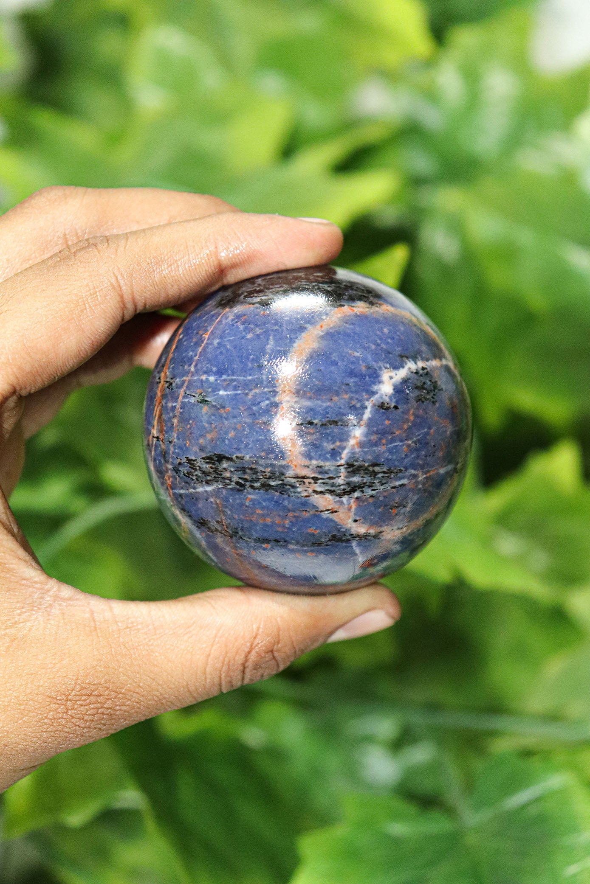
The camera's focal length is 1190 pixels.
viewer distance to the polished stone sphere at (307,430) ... 23 centimeters
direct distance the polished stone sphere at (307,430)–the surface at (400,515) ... 3 centimeters
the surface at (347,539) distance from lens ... 24 centimeters
